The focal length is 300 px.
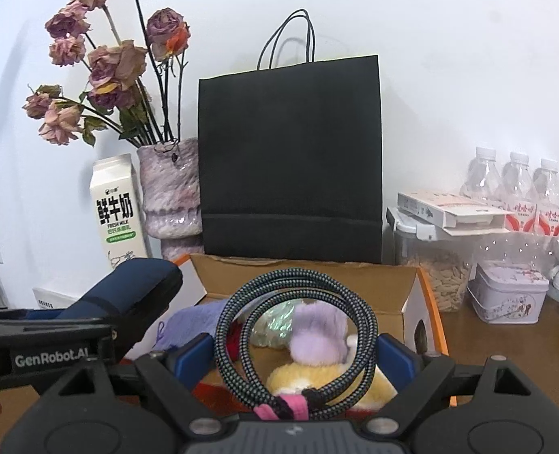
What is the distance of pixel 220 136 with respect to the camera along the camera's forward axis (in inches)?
15.70

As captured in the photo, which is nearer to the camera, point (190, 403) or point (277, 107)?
point (190, 403)

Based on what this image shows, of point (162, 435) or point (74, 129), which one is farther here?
point (74, 129)

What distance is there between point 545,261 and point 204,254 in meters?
0.551

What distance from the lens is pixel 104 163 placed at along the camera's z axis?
431 millimetres

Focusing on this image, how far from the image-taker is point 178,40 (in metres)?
0.261

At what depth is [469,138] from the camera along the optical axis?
1.278 feet

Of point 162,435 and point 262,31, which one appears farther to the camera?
point 262,31

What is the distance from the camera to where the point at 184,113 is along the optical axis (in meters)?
0.521

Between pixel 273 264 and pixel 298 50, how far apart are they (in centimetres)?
34.6

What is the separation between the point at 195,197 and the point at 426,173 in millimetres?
357

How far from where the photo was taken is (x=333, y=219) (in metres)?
0.370

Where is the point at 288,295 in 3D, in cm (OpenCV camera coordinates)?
(0.5, 3.8, 16.6)

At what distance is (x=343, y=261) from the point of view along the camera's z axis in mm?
376

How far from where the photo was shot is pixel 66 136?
35.8 cm

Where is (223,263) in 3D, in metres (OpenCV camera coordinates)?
(-0.079, 0.051, 0.422)

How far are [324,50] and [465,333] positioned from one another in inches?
18.10

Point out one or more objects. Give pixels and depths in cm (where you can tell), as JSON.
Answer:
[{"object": "yellow plush toy", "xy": [315, 378], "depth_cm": 20.0}, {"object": "crinkly iridescent packet", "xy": [274, 323], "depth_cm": 29.4}, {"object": "pink tie", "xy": [298, 407]}, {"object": "coiled braided cable", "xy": [294, 339]}]
